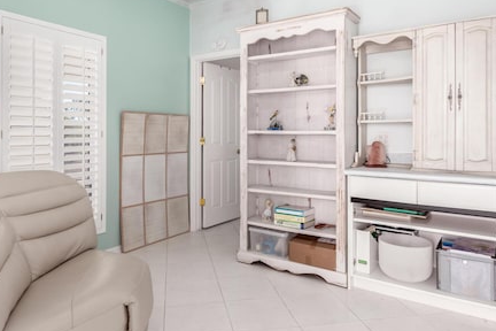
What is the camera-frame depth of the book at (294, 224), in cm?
323.7
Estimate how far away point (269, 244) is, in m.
3.344
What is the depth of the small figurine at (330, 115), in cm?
333.0
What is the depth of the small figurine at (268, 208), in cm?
353.7
